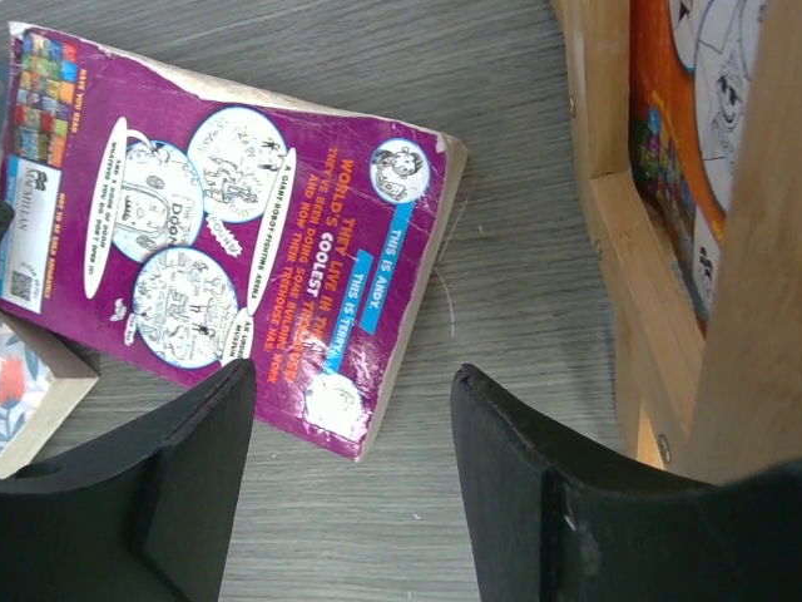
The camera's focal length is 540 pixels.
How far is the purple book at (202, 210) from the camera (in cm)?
22.3
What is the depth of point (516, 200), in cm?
21.3
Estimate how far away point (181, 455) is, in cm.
9.0
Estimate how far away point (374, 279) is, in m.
0.203
